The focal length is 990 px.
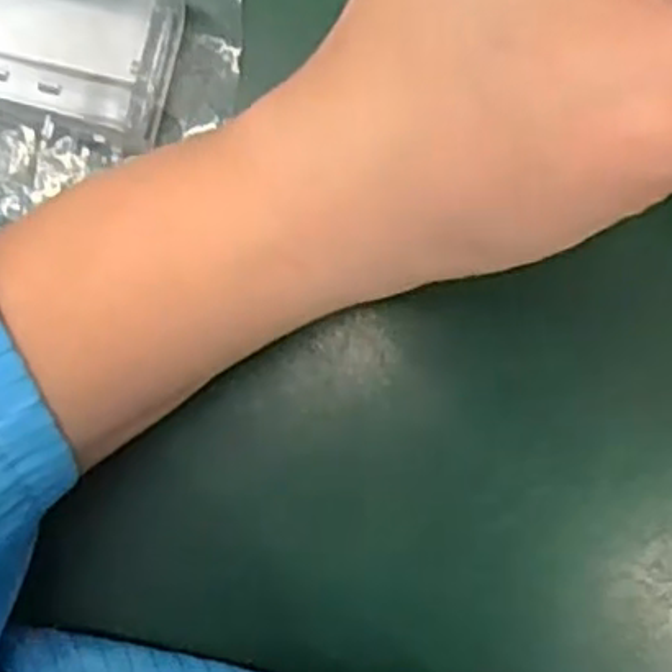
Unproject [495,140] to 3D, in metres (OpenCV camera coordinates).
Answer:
(0.023, -0.028, 0.142)

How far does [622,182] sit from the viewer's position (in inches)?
5.56

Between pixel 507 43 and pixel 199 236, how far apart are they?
2.31 inches

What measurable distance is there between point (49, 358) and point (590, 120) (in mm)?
99

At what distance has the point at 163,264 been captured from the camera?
16.7 cm

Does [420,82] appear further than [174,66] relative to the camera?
No

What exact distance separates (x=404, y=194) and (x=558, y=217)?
23mm

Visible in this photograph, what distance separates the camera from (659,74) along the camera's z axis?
0.443 feet

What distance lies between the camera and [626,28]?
5.36 inches

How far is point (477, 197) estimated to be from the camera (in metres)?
0.147

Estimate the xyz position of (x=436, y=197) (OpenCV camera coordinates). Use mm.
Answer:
(15, -21, 148)

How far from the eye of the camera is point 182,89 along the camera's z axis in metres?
0.241

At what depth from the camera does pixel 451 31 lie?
0.142 meters

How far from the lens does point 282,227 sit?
15.9cm

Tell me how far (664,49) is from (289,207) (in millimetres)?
59

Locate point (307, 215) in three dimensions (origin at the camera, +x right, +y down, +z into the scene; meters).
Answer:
(-0.005, -0.019, 0.157)

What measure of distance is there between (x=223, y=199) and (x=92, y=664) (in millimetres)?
126

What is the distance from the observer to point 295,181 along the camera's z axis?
0.157 metres

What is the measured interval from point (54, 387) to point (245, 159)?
5.4 centimetres

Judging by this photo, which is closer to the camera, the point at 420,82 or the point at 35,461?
the point at 420,82

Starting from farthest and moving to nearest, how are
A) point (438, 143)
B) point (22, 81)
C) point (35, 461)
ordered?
point (22, 81)
point (35, 461)
point (438, 143)

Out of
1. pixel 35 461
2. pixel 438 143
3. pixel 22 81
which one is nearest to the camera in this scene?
pixel 438 143

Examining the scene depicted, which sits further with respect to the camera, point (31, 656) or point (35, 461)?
point (31, 656)
